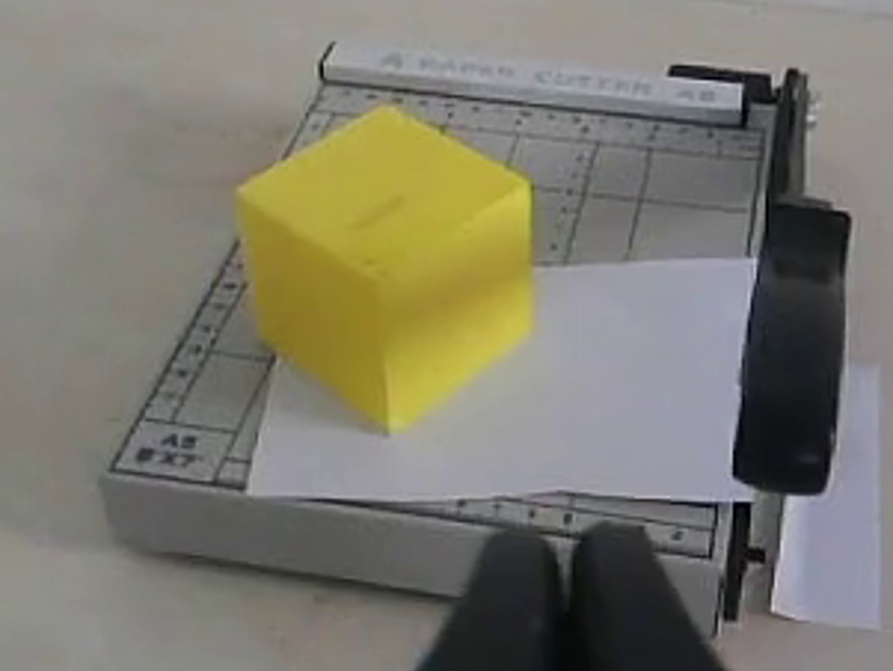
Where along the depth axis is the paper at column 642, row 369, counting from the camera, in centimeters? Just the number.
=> 44.5
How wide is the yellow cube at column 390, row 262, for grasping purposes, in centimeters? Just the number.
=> 9.3
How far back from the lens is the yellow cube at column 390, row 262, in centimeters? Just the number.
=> 39.4
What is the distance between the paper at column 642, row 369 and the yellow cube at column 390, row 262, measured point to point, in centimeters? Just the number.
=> 9.4
